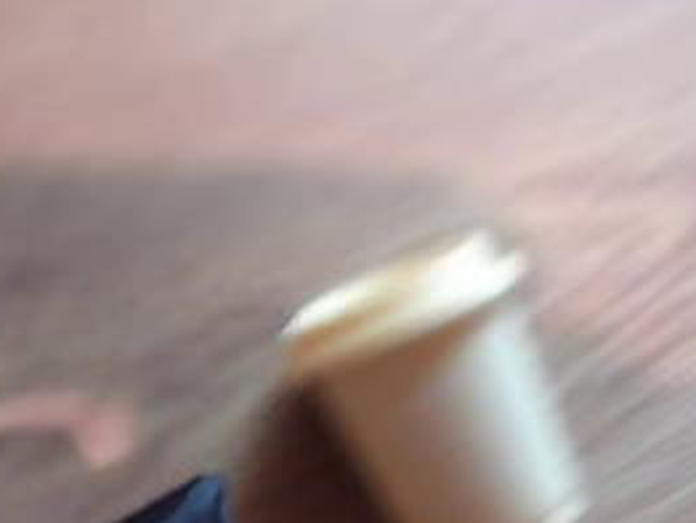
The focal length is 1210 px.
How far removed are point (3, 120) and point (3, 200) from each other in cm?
1.2

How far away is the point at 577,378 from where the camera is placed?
189mm

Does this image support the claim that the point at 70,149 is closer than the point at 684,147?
Yes

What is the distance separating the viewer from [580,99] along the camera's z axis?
205 millimetres

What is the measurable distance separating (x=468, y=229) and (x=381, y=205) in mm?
15

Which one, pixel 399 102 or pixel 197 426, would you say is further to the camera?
pixel 399 102

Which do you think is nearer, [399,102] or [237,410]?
[237,410]

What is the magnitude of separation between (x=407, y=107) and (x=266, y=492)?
0.066 m

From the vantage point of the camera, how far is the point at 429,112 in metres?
0.198

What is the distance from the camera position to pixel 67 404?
0.173 meters

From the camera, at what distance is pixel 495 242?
0.634 feet

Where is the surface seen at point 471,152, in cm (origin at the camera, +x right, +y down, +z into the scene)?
(2.0, -1.8, 19.7)

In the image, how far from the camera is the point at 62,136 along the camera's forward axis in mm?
184

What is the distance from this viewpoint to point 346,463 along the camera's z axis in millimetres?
178

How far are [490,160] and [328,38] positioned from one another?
3.3 centimetres

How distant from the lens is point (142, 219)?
18.3 centimetres

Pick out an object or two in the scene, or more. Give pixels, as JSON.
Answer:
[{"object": "capsule", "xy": [442, 418]}]

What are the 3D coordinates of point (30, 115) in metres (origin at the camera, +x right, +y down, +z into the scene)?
(-0.046, -0.021, 0.184)
